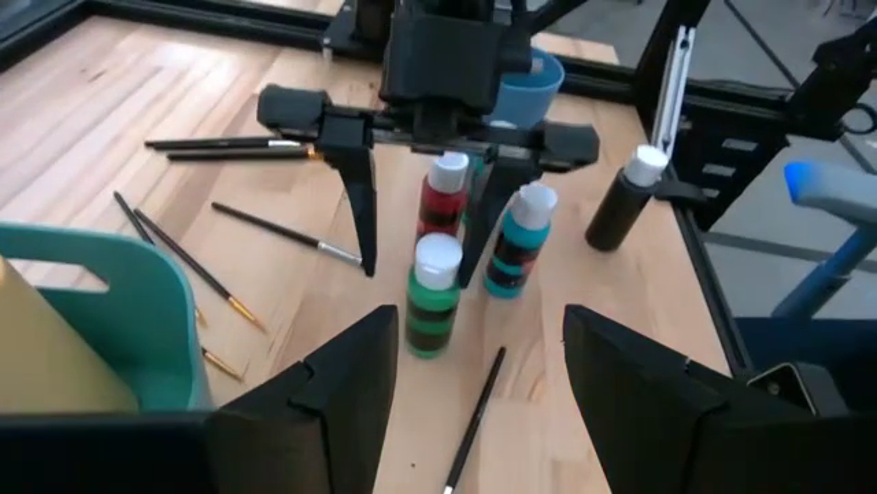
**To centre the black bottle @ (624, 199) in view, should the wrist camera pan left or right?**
right

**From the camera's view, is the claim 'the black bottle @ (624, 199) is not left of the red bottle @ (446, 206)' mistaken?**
no

